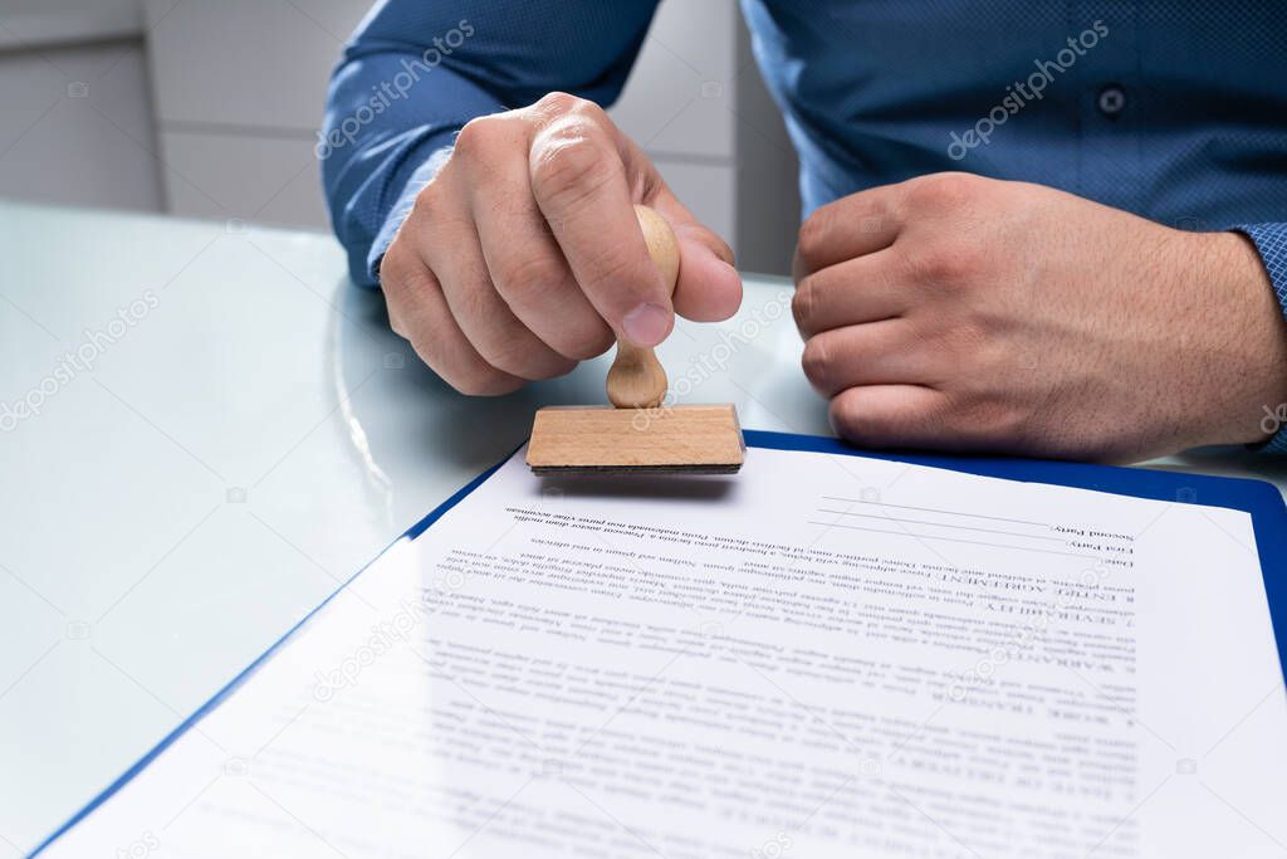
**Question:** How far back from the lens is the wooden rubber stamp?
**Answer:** 52.8 centimetres

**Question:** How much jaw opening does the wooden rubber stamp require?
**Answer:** 6.6 centimetres

